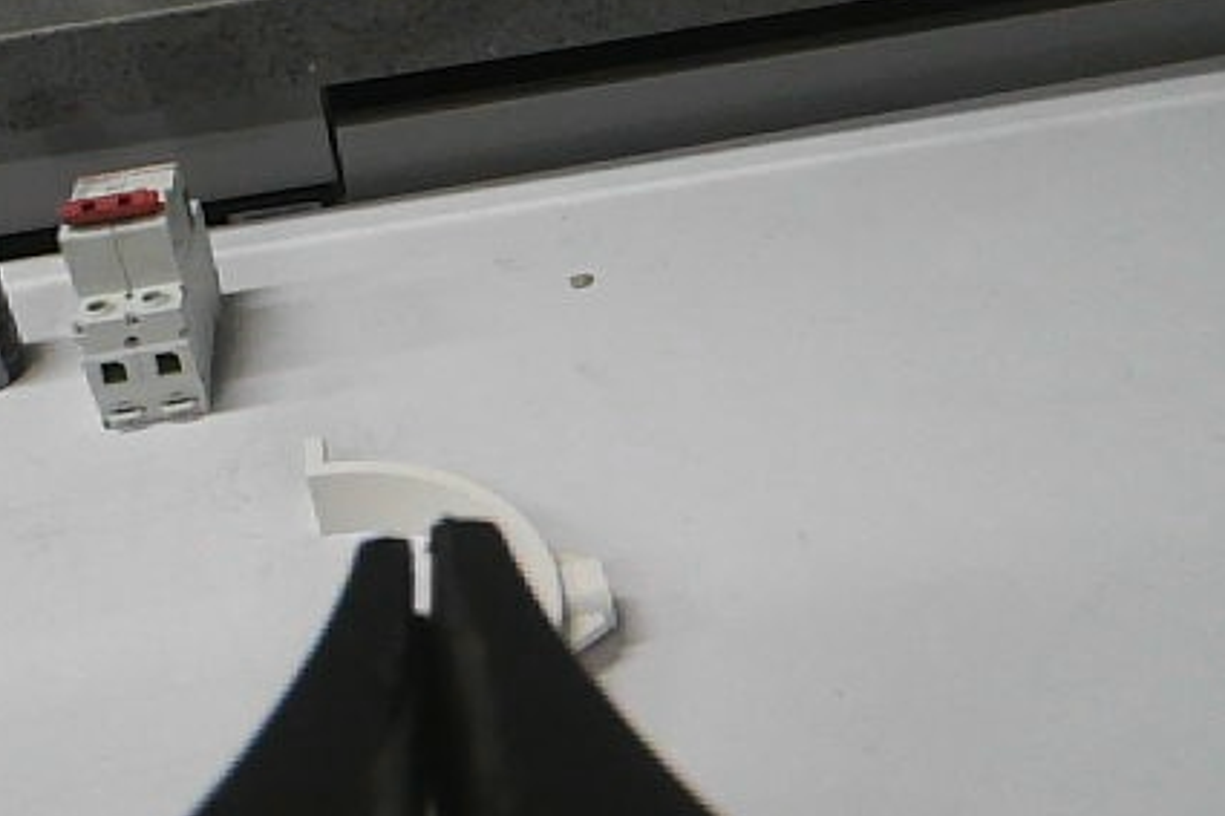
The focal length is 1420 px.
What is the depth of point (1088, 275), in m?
0.457
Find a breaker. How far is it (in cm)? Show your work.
Pixel: (131, 229)
Endpoints: (121, 170), (166, 417)
Span in pixels = sqrt((166 - 121)^2 + (417 - 170)^2) = 251 px
Physical span: about 8.2 cm
Distance = focal length * physical span / span in pixels = 1420 * 8.2 / 251 = 46.4 cm
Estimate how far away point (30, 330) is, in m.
0.531
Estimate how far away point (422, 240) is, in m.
0.546
